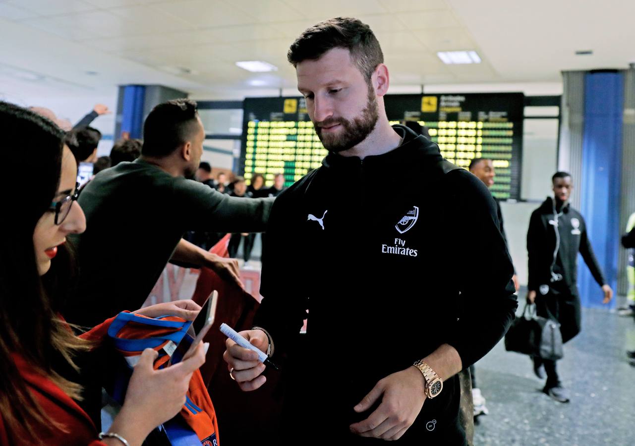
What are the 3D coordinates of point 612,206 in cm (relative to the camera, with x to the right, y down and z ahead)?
(432, -24, 775)

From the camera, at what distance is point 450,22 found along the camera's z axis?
5938mm

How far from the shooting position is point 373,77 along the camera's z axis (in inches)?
54.8

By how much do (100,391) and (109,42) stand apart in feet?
26.2

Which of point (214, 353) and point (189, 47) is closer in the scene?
point (214, 353)

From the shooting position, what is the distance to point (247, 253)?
919 centimetres

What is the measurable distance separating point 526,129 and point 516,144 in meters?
3.75

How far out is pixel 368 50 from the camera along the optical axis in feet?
4.49

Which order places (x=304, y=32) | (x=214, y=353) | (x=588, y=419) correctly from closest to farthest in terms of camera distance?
(x=304, y=32)
(x=214, y=353)
(x=588, y=419)

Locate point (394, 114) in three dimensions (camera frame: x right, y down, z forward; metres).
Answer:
(1.24, -1.75, 8.55)

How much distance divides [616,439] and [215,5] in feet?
18.0

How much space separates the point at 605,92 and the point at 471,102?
1897 mm

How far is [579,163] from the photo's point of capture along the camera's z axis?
784 cm

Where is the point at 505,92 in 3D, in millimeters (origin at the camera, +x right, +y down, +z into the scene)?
(2758, -1911, 7777)

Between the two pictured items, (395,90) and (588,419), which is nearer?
(588,419)

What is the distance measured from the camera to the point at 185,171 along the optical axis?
2.38 metres

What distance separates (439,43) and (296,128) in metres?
3.17

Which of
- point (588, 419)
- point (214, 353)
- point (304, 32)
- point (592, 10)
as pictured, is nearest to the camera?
point (304, 32)

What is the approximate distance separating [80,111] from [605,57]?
39.9ft

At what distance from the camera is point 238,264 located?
2.17 meters

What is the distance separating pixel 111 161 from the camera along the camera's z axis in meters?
3.94

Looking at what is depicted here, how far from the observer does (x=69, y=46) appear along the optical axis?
8.41 metres

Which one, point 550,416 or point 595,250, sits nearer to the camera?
point 550,416
